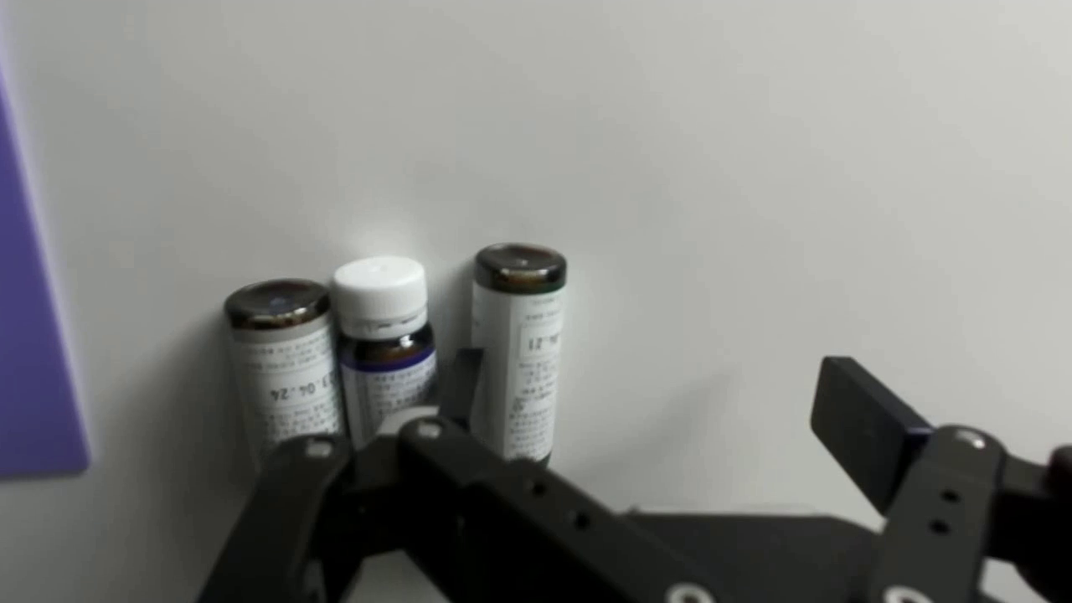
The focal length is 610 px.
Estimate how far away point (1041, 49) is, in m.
0.18
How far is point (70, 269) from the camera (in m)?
0.14
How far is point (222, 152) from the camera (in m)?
0.14
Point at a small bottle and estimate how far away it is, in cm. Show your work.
Location: (378, 286)
Edges: (373, 257), (395, 411)
Span in pixels = sqrt((395 - 373)^2 + (411 - 257)^2) = 156 px
Physical span: about 3.9 cm
Depth = focal length * physical span / span in pixels = 610 * 3.9 / 156 = 15.2 cm
